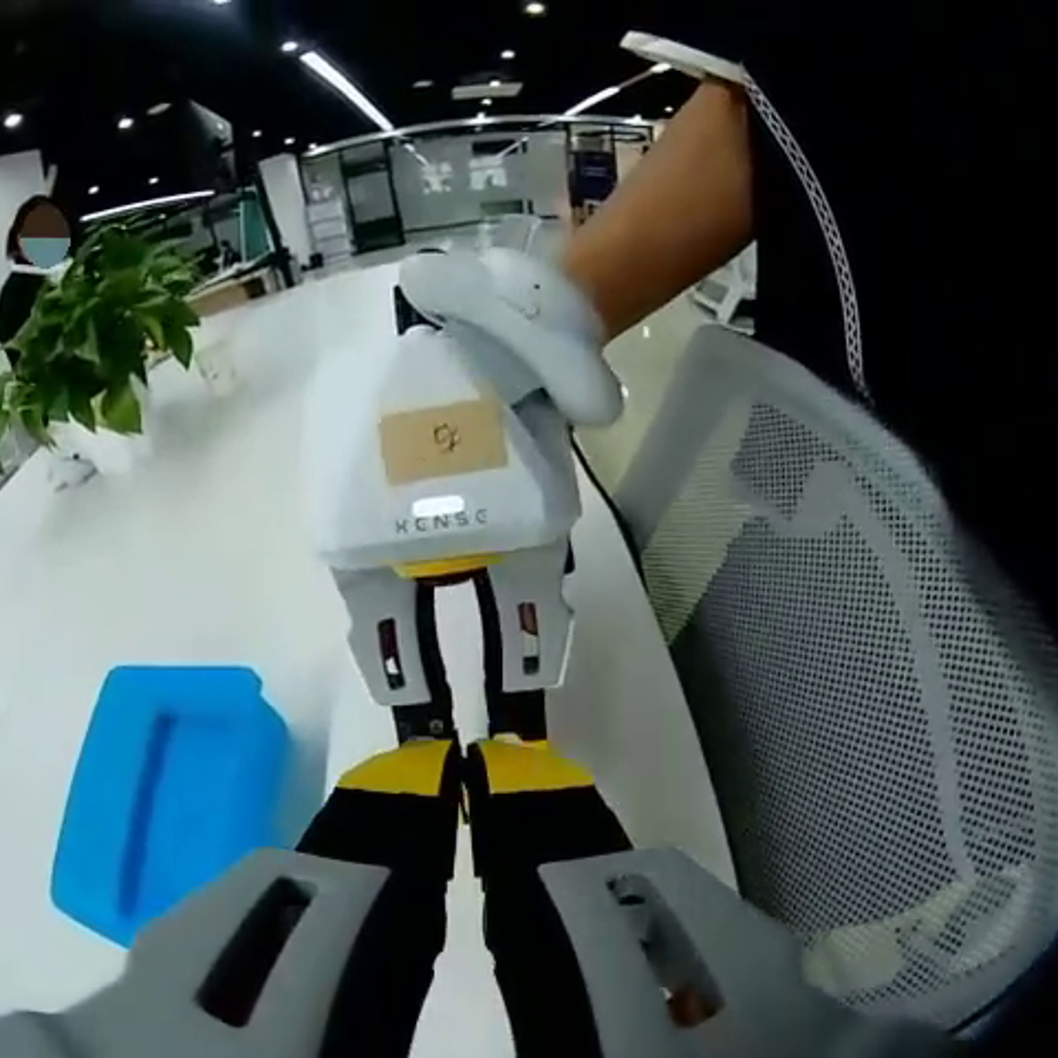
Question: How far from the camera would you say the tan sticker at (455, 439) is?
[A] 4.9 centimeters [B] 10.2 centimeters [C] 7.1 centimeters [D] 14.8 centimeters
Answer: [B]

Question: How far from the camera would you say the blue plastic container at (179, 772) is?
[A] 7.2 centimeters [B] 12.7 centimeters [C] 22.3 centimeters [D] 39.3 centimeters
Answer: [C]

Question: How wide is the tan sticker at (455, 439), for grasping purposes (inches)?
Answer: 0.6 inches

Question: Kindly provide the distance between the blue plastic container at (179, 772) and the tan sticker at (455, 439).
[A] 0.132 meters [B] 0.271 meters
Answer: [B]

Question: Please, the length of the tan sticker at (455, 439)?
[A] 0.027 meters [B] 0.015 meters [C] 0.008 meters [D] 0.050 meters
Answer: [A]

